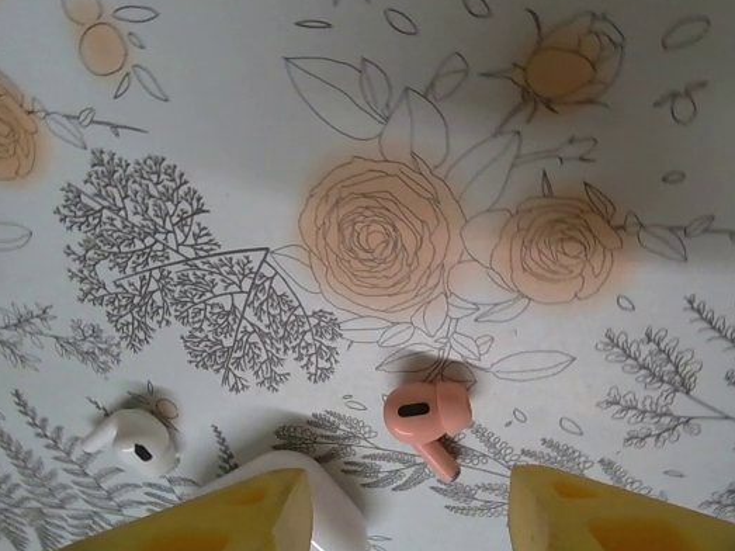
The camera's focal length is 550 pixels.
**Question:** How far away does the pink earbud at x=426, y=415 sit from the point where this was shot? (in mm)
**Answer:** Depth: 134 mm.

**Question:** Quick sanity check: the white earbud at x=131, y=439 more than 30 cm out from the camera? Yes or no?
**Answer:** No.

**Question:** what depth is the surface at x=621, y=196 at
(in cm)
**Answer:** 11.4 cm from the camera.

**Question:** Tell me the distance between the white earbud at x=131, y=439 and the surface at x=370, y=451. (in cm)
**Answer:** roughly 6.9 cm

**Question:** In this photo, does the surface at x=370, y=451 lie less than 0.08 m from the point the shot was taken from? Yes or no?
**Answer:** No.

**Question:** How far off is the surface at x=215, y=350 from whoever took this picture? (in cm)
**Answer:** Close to 15.9 cm.

